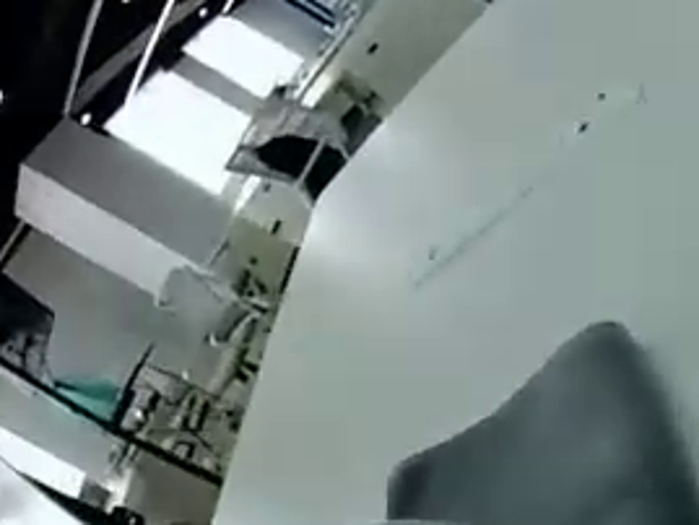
distance from the surface at 427,502 to the surface at 198,250?
Options: 4.37 meters | 2.23 meters
Answer: 4.37 meters
distance from the surface at 271,136 to the surface at 196,87?
Options: 2.26 meters | 3.52 meters
Answer: 3.52 meters
distance from the surface at 630,432 to the surface at 352,71?
Options: 0.55 meters | 2.89 meters | 0.95 meters | 1.66 meters
Answer: 2.89 meters
Depth check: which is nearer the camera, the surface at 198,250 or the surface at 352,71?
Options: the surface at 198,250 | the surface at 352,71
Answer: the surface at 352,71
As seen in the photo, which lies farther from the camera: the surface at 630,432 or the surface at 427,502?
Options: the surface at 630,432 | the surface at 427,502
Answer: the surface at 427,502
The surface at 196,87 closer than 3 meters to the lens?
Options: Yes | No
Answer: No
Is the surface at 248,237 further back in the scene than the surface at 271,136?
Options: Yes | No
Answer: Yes
